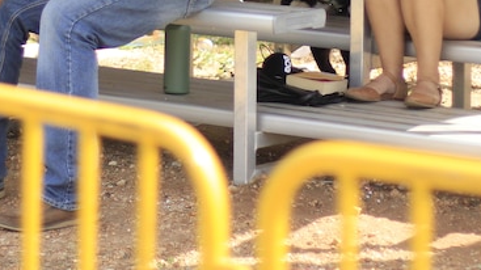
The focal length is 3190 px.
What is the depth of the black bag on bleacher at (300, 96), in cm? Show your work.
Endpoints: (257, 74), (344, 82)
True size ≈ 29.8 cm
Size in the image = √((344 - 257)² + (82 - 74)²) = 87 px
Distance from the camera = focal length × true size / size in the image = 3190 × 29.8 / 87 = 1092.7 cm
